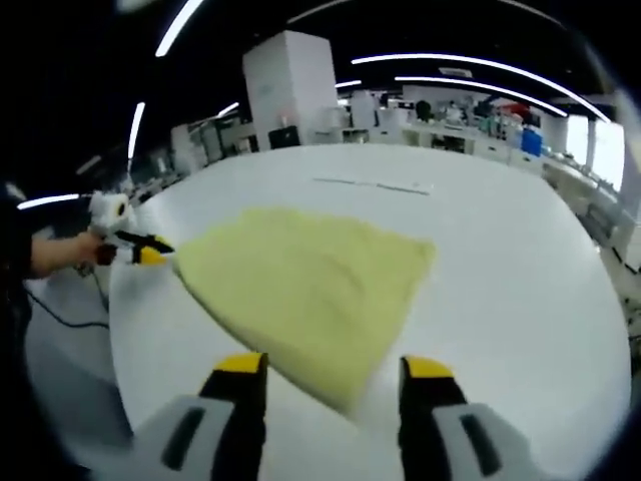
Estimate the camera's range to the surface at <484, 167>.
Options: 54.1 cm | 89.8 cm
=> 54.1 cm
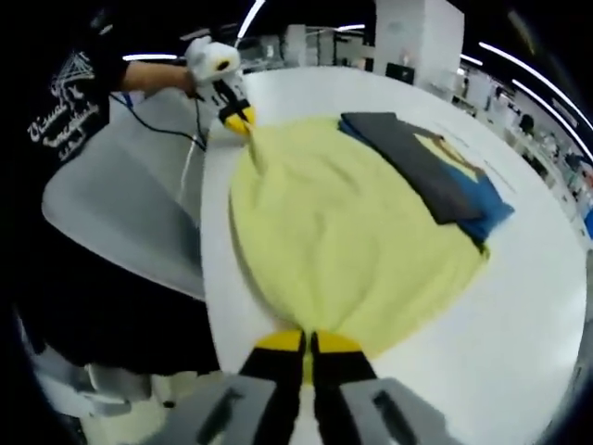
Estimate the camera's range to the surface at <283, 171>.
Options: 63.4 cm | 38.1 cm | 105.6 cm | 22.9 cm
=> 22.9 cm
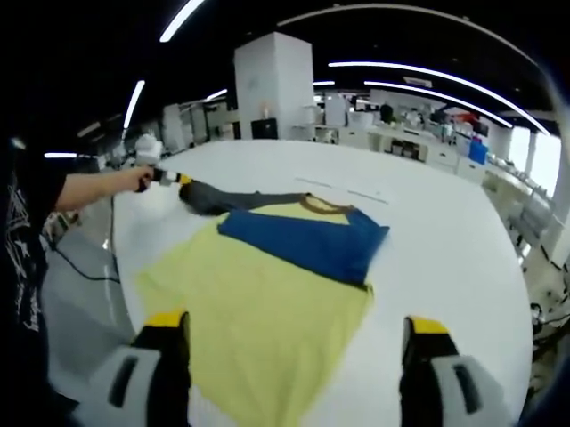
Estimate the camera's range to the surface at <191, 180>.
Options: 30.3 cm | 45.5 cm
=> 45.5 cm
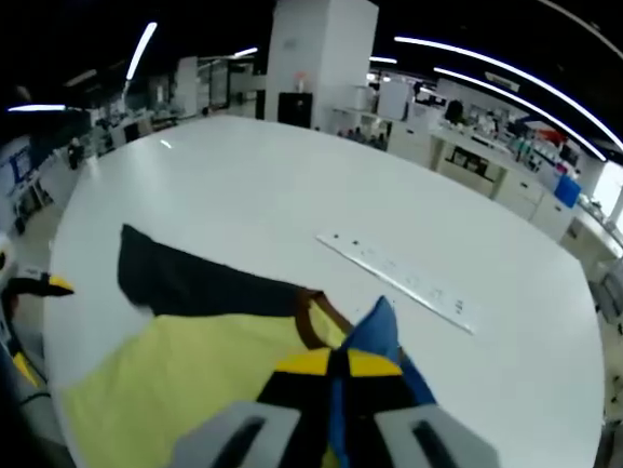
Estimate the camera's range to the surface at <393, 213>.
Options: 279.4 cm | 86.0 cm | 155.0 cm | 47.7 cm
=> 47.7 cm
